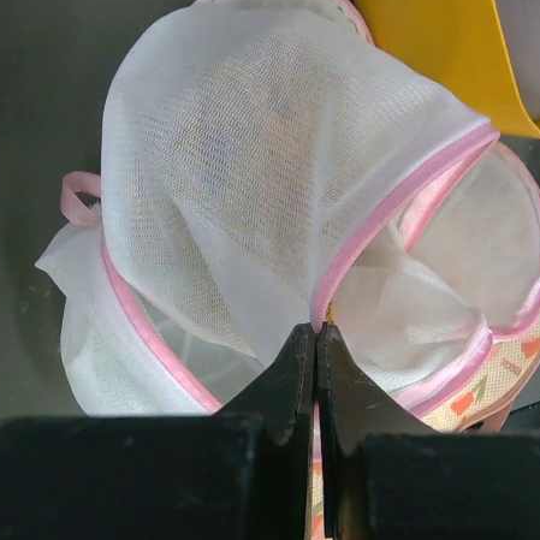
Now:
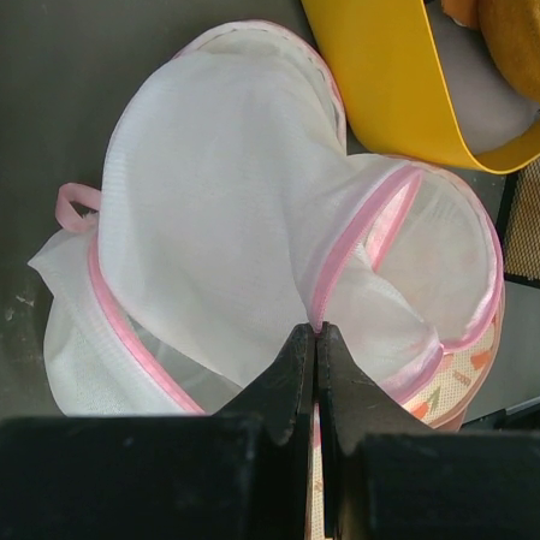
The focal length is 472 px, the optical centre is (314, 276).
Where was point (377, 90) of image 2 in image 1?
[421, 48]
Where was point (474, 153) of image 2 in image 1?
[534, 118]
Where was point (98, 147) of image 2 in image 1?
hidden
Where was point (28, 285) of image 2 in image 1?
[42, 278]
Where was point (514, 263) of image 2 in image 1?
out of view
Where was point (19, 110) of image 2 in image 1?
[22, 84]
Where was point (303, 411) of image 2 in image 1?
on the gripper
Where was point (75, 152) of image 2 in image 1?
[85, 129]
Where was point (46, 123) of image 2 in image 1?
[52, 98]
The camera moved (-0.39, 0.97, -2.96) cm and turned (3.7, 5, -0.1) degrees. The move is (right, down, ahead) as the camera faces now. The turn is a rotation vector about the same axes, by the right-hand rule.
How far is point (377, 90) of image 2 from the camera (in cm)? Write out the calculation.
Same point in image 1: (421, 48)
Lens distortion: small
Corrected for the turn = (421, 48) rotated by (-3.7, -5, 0.1) degrees = (376, 88)
Parallax in y = 88 - 90 = -2 px, too small to triangulate
Estimated depth ≈ 30.3 cm
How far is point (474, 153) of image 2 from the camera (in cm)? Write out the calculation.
Same point in image 1: (534, 118)
Lens distortion: small
Corrected for the turn = (534, 118) rotated by (-3.7, -5, 0.1) degrees = (482, 156)
Parallax in x = 482 - 474 = 8 px, too small to triangulate
Estimated depth ≈ 32.8 cm
